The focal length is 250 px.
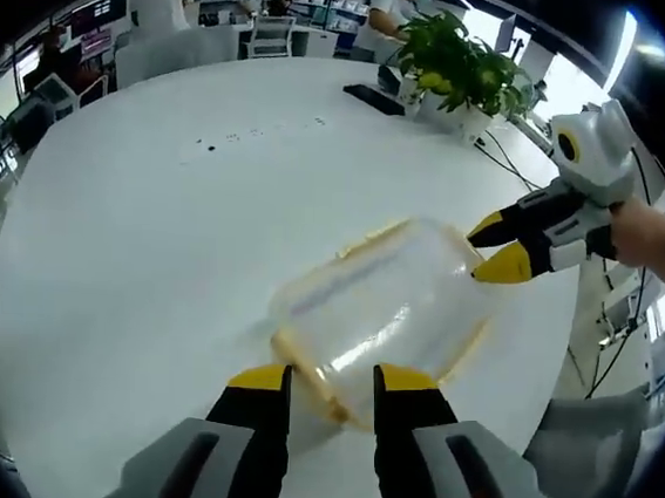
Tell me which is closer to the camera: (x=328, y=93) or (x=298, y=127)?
(x=298, y=127)

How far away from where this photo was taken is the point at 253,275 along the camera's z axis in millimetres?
220

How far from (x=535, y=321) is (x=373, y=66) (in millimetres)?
1168

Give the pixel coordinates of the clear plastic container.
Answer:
(373, 307)

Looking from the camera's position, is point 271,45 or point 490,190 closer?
point 490,190

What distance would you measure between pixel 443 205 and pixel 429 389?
32.8 cm

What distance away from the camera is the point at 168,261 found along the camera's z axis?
0.205 metres

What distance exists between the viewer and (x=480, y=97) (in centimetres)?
45.3

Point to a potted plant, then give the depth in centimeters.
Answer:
[461, 67], 39.6 centimeters

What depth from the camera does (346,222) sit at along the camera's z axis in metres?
0.284

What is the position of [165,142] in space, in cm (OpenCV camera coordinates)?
(-27.0, -17.4, 30.8)

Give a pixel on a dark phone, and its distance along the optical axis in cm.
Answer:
(373, 99), 54.7 cm

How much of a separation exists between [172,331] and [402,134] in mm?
519

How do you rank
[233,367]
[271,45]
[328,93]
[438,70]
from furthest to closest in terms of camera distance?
[271,45], [328,93], [438,70], [233,367]

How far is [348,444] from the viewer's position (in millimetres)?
152

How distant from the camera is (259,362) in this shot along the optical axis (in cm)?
17.7

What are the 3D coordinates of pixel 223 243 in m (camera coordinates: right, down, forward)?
(-0.109, -0.006, 0.232)

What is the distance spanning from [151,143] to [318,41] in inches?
121.34

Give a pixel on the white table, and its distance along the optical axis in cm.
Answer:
(138, 231), 21.4 cm

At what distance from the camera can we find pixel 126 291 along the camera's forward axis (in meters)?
0.175

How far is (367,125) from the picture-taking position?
0.456 m
